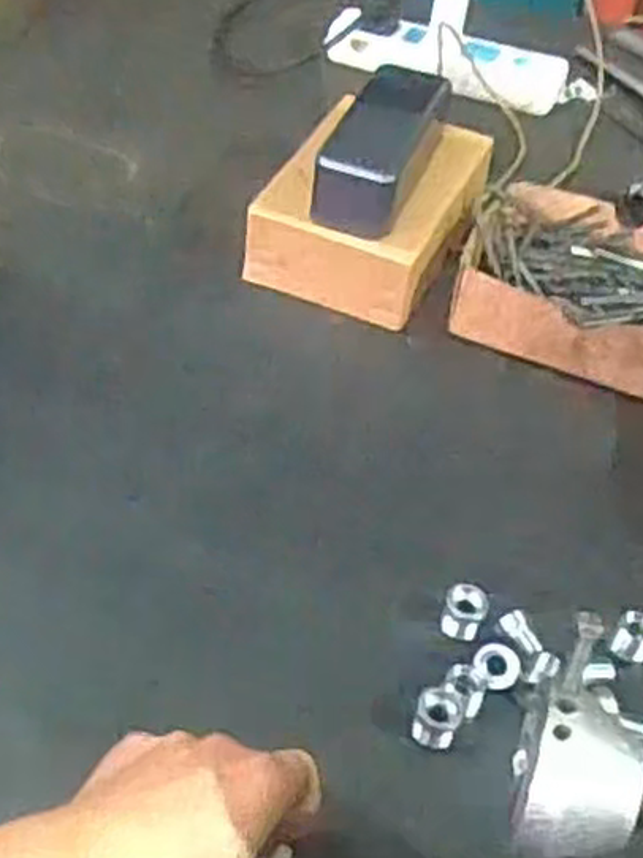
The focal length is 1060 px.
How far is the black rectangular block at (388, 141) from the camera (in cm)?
70.0
